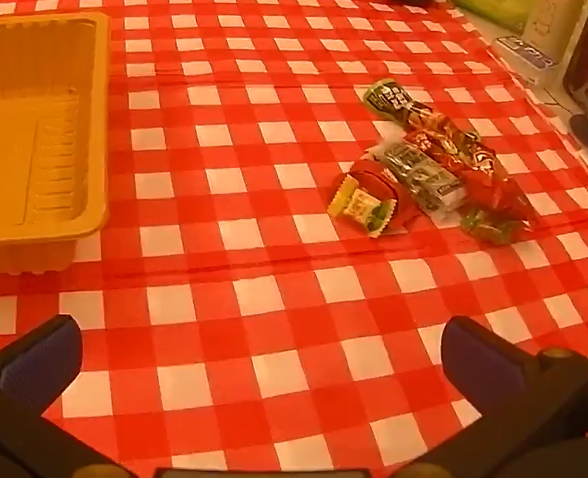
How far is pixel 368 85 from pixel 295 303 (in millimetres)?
288

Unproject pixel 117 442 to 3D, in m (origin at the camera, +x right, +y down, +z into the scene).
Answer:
(-0.092, 0.110, 0.270)

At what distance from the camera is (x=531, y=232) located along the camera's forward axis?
43.7cm

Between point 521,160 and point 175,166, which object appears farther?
point 521,160

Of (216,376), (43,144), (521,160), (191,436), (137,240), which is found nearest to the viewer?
(191,436)

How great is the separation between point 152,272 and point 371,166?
0.617ft

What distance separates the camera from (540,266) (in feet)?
1.35

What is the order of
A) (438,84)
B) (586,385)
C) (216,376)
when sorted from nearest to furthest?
(586,385) → (216,376) → (438,84)

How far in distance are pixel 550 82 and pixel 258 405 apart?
0.57m

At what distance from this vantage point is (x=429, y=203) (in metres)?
0.43

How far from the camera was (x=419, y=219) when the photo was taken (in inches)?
16.80

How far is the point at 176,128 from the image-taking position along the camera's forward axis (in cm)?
45.5

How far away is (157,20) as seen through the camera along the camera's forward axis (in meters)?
0.58

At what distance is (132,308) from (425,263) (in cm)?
20.7

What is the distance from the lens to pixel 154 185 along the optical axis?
1.328 feet

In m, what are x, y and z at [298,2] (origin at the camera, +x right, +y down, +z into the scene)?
(0.008, -0.305, 0.670)

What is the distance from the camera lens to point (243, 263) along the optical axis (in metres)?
0.37

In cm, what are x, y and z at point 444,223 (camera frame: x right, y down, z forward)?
(11.9, -1.1, 42.7)

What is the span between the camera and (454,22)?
713 mm

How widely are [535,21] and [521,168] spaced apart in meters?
0.30

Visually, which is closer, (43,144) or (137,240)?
(137,240)

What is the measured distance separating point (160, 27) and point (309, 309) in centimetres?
39.1

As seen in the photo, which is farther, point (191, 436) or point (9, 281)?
point (9, 281)
